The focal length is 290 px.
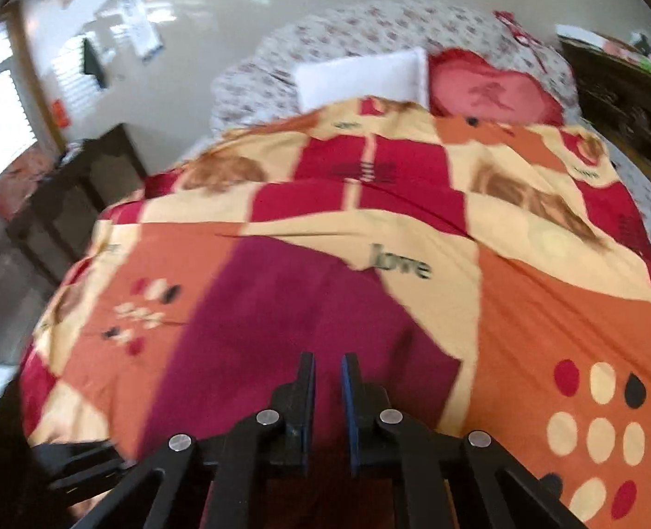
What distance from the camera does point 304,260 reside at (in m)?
0.23

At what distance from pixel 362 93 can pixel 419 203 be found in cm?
59.6

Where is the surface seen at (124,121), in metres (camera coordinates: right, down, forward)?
(-1.299, -0.970, 1.359)

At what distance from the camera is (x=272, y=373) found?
0.17 metres

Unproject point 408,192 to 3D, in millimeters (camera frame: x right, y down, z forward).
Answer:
(92, -81, 303)

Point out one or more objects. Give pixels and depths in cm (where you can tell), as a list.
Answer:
- white pillow [363, 76]: 69.8 cm
- floral headboard [368, 25]
- red heart cushion [493, 90]: 58.2 cm

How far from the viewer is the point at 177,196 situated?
436mm

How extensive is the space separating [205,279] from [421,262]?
0.25 meters

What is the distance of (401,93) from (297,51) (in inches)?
15.74

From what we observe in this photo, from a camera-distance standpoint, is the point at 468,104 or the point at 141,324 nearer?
the point at 141,324

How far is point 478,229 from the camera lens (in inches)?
10.20

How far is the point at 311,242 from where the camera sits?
293mm

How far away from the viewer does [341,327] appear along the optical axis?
0.18m

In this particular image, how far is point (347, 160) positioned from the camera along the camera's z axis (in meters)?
0.46

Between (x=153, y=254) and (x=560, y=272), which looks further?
(x=153, y=254)

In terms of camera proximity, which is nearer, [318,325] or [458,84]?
[318,325]

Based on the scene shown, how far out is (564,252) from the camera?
0.718 feet

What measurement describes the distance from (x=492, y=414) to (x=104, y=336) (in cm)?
46.5
